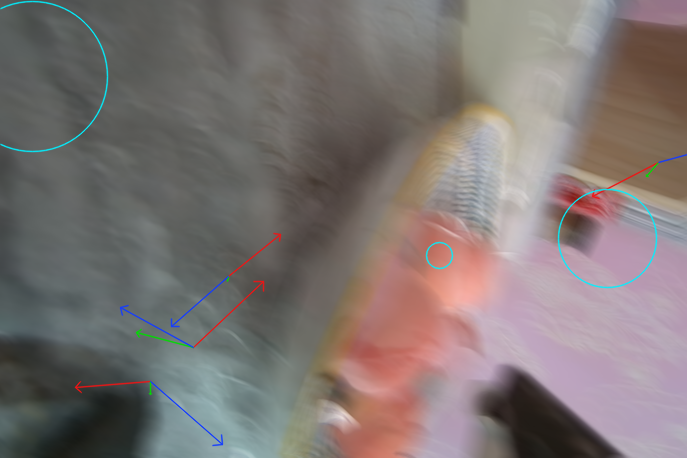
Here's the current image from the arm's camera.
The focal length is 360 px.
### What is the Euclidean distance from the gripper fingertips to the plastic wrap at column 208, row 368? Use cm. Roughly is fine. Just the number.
4

